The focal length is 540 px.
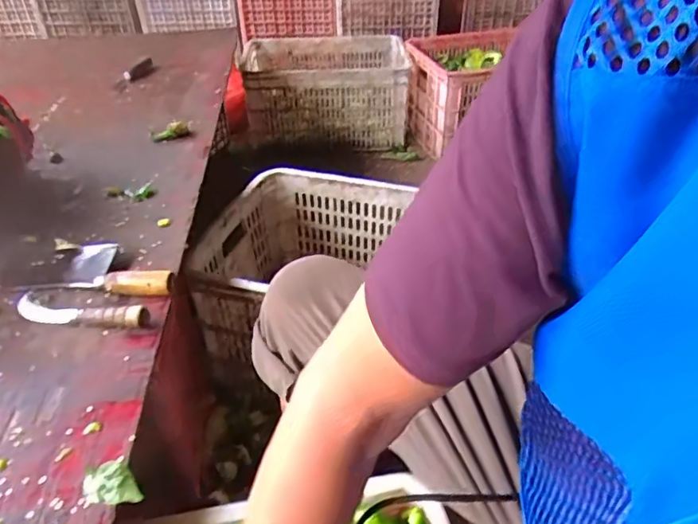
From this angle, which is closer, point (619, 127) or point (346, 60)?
point (619, 127)

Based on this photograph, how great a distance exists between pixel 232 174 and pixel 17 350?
108.6 cm

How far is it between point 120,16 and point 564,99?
1.956 meters

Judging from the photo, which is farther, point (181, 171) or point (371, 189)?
point (371, 189)

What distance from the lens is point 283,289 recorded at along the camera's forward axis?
0.560 meters

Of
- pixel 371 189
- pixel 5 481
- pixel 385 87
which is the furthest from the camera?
pixel 385 87

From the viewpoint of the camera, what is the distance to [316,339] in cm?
53.2

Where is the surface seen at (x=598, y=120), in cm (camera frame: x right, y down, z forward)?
(9.2, -5.2, 20.0)

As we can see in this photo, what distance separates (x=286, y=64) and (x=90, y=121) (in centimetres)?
82.2

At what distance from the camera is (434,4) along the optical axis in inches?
67.51

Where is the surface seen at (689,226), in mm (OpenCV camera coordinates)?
(109, -11, 174)

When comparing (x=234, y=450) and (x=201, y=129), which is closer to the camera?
(x=234, y=450)

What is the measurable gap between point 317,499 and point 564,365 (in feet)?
0.552

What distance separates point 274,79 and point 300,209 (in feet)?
1.865

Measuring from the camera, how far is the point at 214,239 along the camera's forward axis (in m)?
0.918

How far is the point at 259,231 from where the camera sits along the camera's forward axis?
1050mm

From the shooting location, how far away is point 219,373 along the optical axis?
37.60 inches

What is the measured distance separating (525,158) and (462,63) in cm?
158.5

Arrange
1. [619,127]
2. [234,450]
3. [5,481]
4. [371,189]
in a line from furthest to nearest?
[371,189]
[234,450]
[5,481]
[619,127]

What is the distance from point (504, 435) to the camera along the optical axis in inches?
18.01

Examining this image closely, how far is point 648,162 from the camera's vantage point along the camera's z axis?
0.199 metres

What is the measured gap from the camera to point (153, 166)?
3.289ft

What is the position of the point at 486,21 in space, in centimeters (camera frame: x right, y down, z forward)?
(46.3, -81.0, 183.0)
